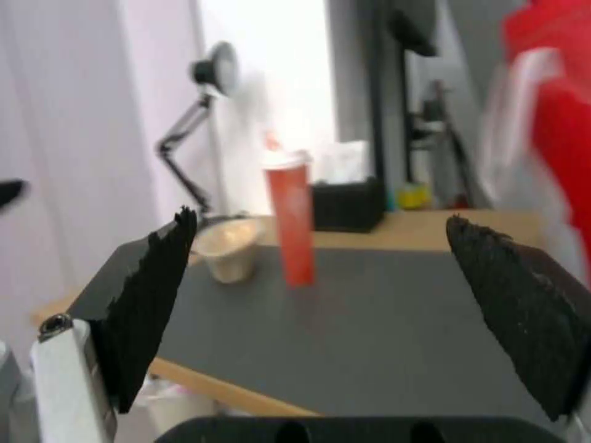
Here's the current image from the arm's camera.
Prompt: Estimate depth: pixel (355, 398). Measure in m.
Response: 0.32 m

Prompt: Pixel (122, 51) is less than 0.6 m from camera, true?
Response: nope

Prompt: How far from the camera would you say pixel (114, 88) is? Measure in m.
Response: 1.27 m

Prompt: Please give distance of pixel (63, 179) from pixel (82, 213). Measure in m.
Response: 0.11 m

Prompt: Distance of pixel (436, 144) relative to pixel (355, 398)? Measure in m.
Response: 2.02 m

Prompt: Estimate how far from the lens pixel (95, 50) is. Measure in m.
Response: 1.20 m

